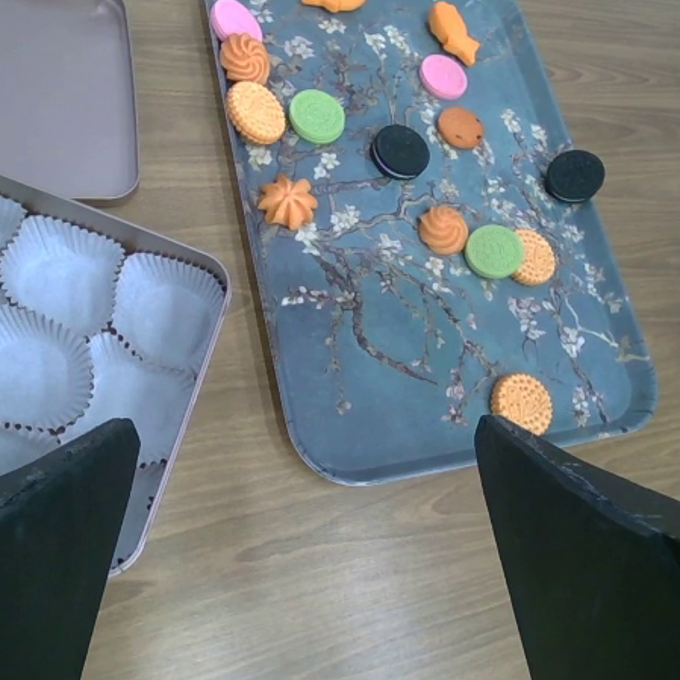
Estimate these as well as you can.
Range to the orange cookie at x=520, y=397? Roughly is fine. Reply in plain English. I'd estimate 43cm.
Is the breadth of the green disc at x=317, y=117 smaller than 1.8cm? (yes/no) no
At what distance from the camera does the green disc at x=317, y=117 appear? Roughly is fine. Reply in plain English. Approximately 45cm.
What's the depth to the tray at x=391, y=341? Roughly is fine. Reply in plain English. The tray at x=391, y=341 sits about 42cm away.
